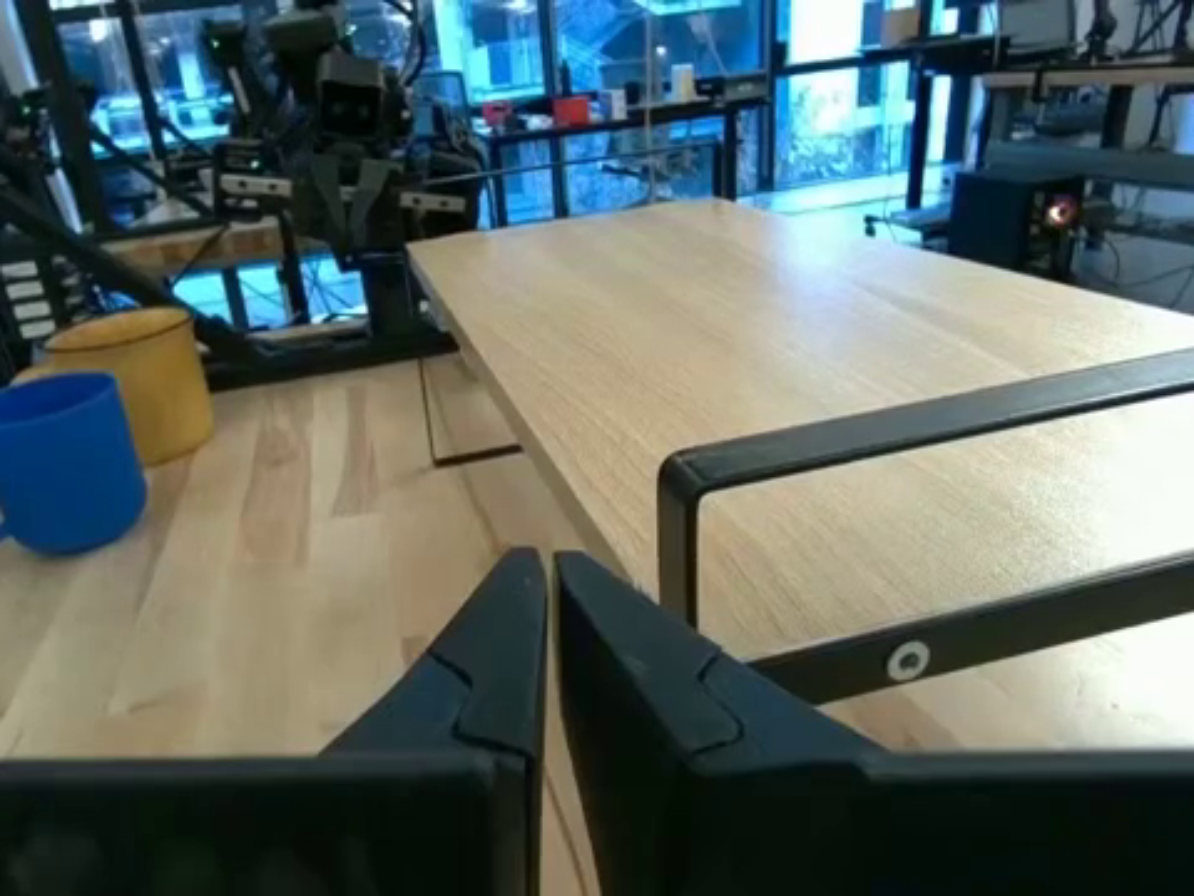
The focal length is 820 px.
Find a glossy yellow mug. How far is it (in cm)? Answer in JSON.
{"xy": [135, 344], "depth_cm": 57.1}
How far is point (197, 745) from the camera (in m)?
0.329
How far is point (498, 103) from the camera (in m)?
4.565
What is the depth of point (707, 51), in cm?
446.5
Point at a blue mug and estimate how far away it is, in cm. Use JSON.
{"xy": [48, 434], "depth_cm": 45.1}
